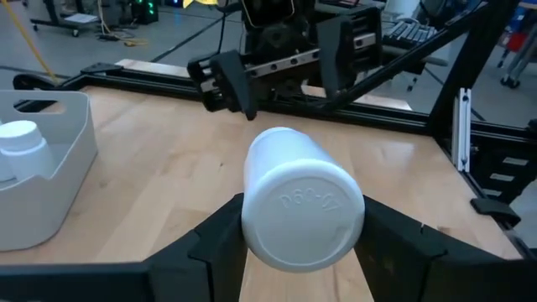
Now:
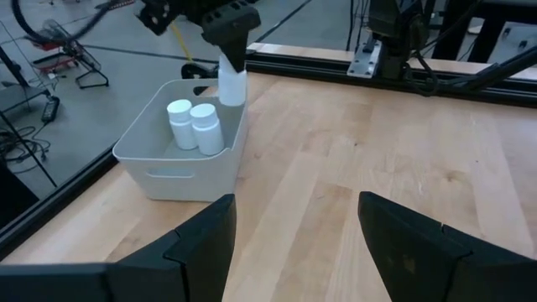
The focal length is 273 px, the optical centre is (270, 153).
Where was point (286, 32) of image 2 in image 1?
[180, 55]
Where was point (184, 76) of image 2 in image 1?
[16, 88]
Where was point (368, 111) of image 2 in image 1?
[238, 131]
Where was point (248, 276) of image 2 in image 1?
out of view
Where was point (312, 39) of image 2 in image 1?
hidden
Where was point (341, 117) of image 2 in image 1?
[210, 137]
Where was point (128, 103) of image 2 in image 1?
out of view
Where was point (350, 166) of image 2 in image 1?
[212, 188]
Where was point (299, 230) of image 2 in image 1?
hidden
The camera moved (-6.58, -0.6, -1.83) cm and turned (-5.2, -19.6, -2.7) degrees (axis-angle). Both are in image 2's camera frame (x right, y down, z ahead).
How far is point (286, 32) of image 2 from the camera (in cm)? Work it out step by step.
In image 1: (180, 55)
Lens distortion: small
Corrected for the turn = (180, 55) rotated by (5.2, 19.6, 2.7) degrees = (280, 29)
Shift in x = 280 − 286 = -6 px, too small to triangulate
Depth by eye ≈ 337.9 cm
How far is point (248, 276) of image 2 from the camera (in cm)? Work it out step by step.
In image 1: out of view, so can't triangulate
Depth by eye ≈ 27.5 cm
